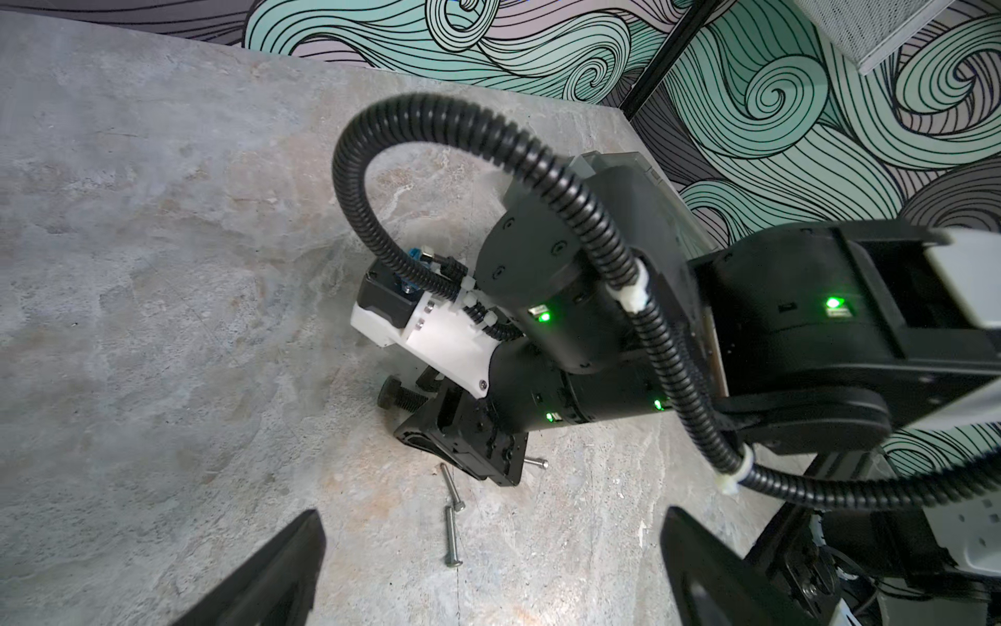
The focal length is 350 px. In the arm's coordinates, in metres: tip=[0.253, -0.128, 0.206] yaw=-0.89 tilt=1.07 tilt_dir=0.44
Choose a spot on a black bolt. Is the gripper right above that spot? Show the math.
Black bolt: at (394, 396)
Going straight down, the gripper lands at: (383, 537)
Error right in the image ≈ -0.008 m, after correcting for the viewing angle (in raw pixels, the point is right of the landing spot)
Error up in the image ≈ 0.094 m
Image right, in the arm's axes = (cos(yaw), sin(yaw)) = (cos(-0.89), sin(-0.89)) = (0.629, -0.777)
Image up, in the arm's axes = (-sin(yaw), cos(yaw)) = (0.777, 0.629)
Move = error right × image right + error up × image up = -0.008 × (0.629, -0.777) + 0.094 × (0.777, 0.629) = (0.068, 0.065) m
Goal = tip + move = (0.253, -0.128) + (0.068, 0.065) = (0.321, -0.063) m
Length of the move = √(0.068² + 0.065²) = 0.094 m
Lined up (within 0.02 m)? 0.094 ≥ 0.02, so no
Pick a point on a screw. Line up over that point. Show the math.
Screw: at (456, 501)
Going straight down, the gripper lands at: (383, 537)
Error right in the image ≈ 0.053 m
Error up in the image ≈ 0.024 m
Image right, in the arm's axes = (cos(yaw), sin(yaw)) = (cos(-0.89), sin(-0.89)) = (0.629, -0.777)
Image up, in the arm's axes = (-sin(yaw), cos(yaw)) = (0.777, 0.629)
Move = error right × image right + error up × image up = 0.053 × (0.629, -0.777) + 0.024 × (0.777, 0.629) = (0.052, -0.026) m
Goal = tip + move = (0.253, -0.128) + (0.052, -0.026) = (0.305, -0.154) m
Length of the move = √(0.052² + (-0.026)²) = 0.058 m
Lined up before the move (within 0.02 m)? 0.058 ≥ 0.02, so no
